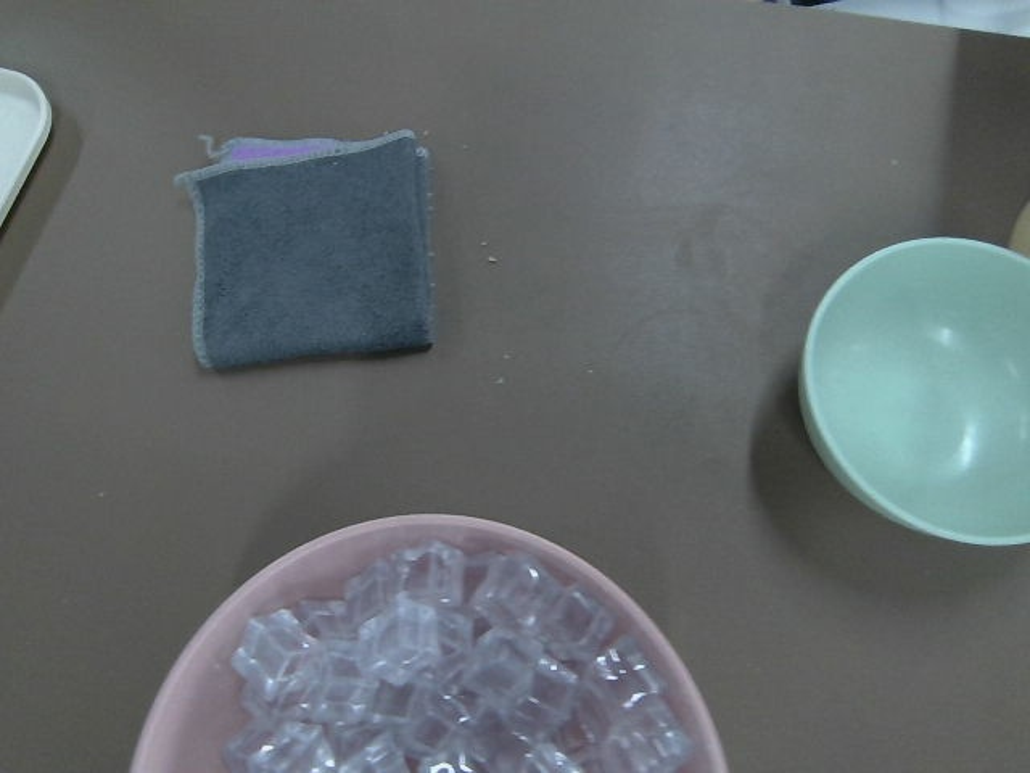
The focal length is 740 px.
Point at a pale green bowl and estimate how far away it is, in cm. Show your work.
Pixel: (918, 347)
Endpoints: (914, 240), (914, 529)
Apparent size = 529 − 240 = 289 px
Actual size ≈ 12.9 cm
Depth = focal length × actual size ÷ apparent size = 740 × 12.9 ÷ 289 = 33.0 cm
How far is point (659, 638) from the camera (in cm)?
26.4
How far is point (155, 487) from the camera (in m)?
0.375
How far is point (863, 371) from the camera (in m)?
0.362
